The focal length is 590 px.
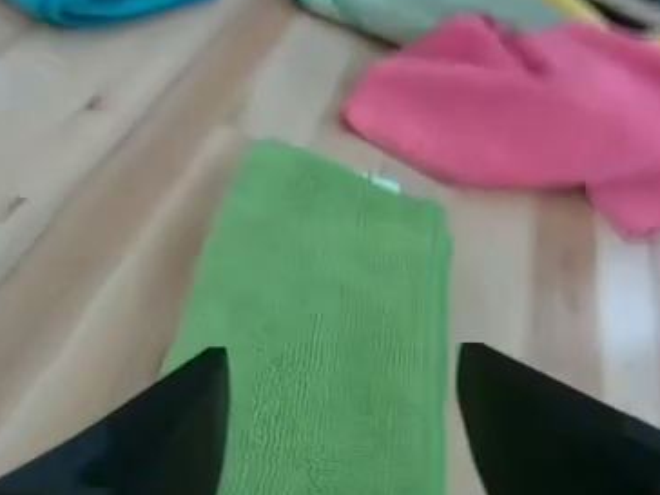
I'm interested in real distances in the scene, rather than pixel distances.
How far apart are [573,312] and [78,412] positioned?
24.2cm

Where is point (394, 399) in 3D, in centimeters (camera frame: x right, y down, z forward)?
(2.5, 6.0, 23.3)

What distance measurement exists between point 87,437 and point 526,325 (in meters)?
0.257

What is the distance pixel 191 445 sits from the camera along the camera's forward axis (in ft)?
0.251

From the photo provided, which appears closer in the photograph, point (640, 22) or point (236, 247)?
point (236, 247)

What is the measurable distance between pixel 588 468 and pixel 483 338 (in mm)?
212

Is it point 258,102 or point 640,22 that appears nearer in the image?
point 258,102

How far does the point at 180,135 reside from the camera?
0.291 m

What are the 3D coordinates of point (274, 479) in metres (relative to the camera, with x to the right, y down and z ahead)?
(-0.019, 0.079, 0.197)

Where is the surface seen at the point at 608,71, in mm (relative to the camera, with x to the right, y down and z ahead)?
(186, -118, 411)

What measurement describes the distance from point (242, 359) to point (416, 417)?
72mm

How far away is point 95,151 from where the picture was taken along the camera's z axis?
0.869 ft

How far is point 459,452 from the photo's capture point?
233 mm

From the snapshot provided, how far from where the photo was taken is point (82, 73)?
0.296 meters

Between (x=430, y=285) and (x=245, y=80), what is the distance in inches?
6.32

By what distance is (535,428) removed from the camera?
79mm

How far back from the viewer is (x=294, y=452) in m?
0.205

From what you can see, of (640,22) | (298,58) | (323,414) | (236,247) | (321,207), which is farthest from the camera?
(640,22)

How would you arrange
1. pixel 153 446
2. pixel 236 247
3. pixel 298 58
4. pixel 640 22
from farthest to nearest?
pixel 640 22, pixel 298 58, pixel 236 247, pixel 153 446

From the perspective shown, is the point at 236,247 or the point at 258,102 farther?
the point at 258,102

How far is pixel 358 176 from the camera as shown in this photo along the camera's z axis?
314 mm

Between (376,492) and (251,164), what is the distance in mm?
159

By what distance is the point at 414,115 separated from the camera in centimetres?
35.0
